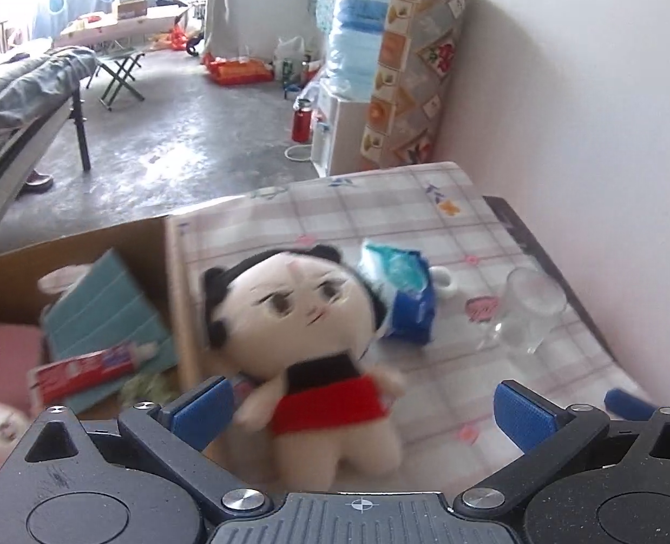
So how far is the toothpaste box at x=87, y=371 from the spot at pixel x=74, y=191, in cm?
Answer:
About 127.1 centimetres.
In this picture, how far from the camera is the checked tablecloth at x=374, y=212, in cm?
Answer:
Estimated at 59.0 centimetres.
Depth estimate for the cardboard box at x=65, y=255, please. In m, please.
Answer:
Roughly 0.355 metres from the viewpoint.
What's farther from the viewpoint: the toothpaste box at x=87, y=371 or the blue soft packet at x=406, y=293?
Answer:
The blue soft packet is more distant.
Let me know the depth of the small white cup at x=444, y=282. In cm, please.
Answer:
Approximately 49.5 centimetres.
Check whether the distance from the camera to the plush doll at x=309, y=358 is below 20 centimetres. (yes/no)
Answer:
no
